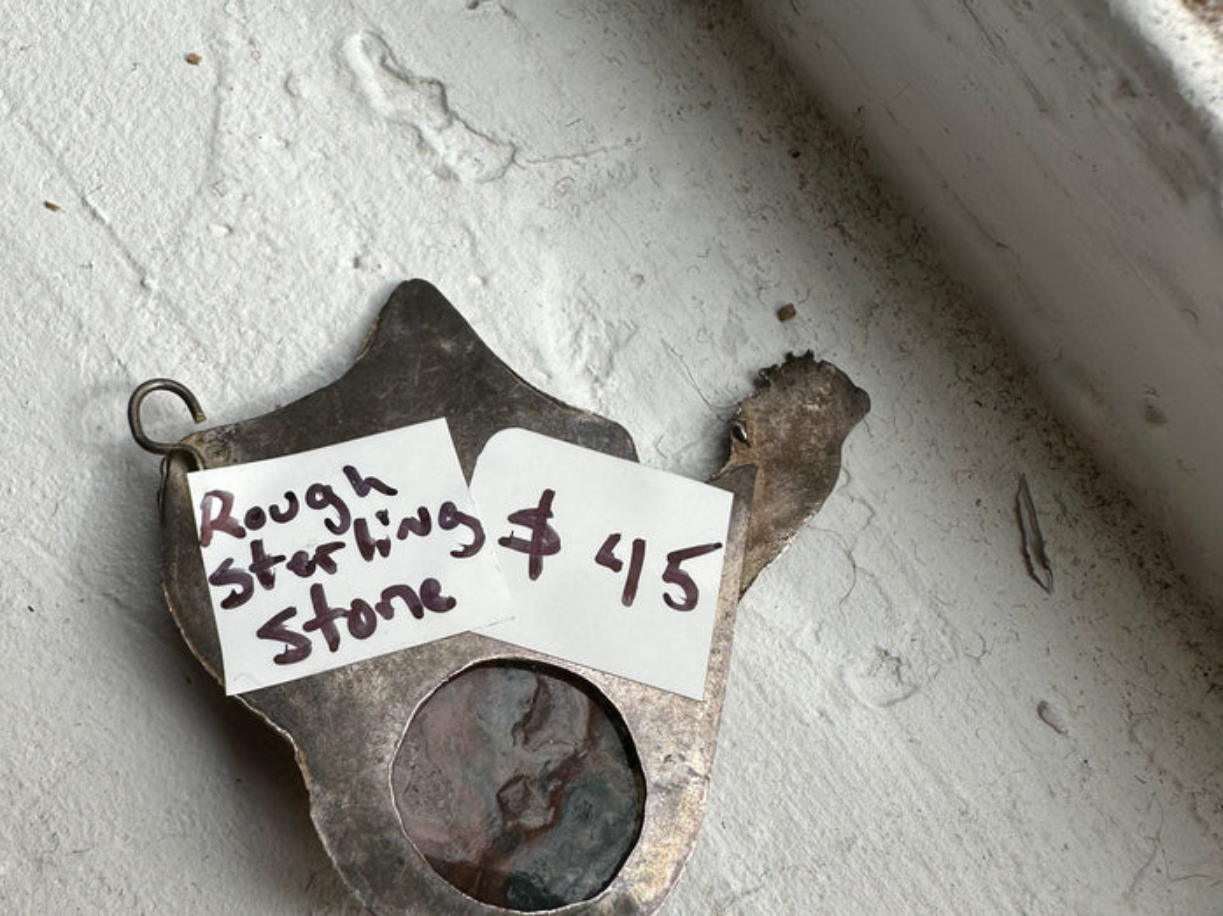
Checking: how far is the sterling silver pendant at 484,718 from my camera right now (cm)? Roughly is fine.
Maybe 16 cm.
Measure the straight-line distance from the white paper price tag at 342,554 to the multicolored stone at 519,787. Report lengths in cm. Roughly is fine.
approx 2 cm
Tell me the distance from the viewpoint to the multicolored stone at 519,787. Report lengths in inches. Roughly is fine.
It's roughly 6 in from the lens.
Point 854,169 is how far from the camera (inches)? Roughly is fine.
7 in or so.
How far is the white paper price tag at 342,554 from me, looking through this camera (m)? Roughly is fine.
Depth: 0.17 m.
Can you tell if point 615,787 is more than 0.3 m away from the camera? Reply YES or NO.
NO
